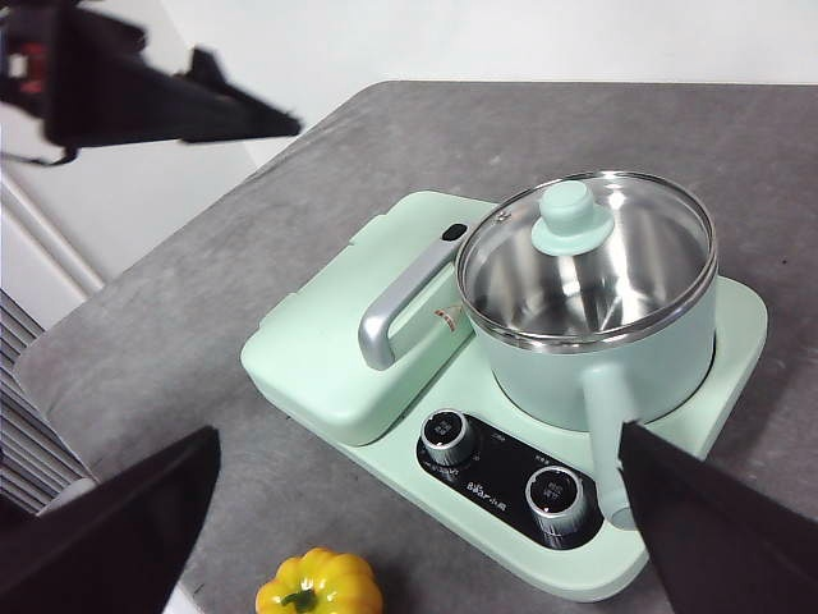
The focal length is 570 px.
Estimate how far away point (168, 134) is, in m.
0.307
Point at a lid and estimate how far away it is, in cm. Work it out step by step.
Position in the image: (589, 261)
Endpoints: (461, 295), (712, 228)
Size in the image = sqrt((712 - 461)^2 + (295 - 228)^2) = 260 px
Actual size: about 15.0 cm
Depth = focal length * actual size / size in the image = 570 * 15.0 / 260 = 32.9 cm
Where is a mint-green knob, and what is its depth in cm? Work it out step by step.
Position in the image: (571, 227)
Endpoints: (572, 181), (572, 255)
Size in the image = 255 - 181 = 74 px
Actual size: about 4.3 cm
Depth = focal length * actual size / size in the image = 570 * 4.3 / 74 = 33.1 cm
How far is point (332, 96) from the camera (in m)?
1.253
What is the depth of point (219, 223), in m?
0.887
